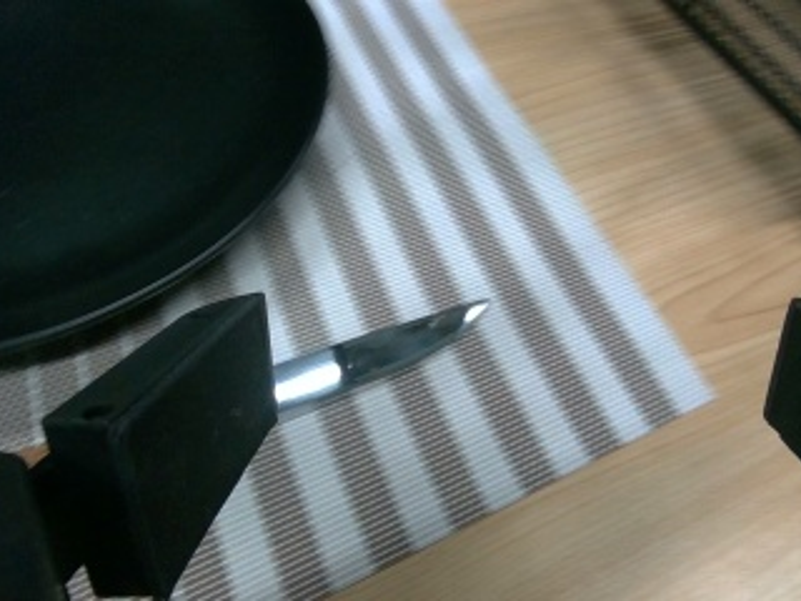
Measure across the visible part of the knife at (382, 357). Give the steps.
Physical size ≈ 1.4 cm
Endpoints: (371, 332), (389, 374)
Apparent size = √((389 − 371)² + (374 − 332)²) = 46 px
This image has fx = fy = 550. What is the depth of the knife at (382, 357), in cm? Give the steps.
Depth = focal length × physical size ÷ apparent size = 550 × 1.4 ÷ 46 = 16.7 cm
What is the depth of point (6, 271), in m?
0.164
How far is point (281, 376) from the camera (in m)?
0.159
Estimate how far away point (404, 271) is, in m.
0.187
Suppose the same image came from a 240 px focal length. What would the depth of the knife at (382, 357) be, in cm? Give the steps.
Depth = focal length × physical size ÷ apparent size = 240 × 1.4 ÷ 46 = 7.3 cm
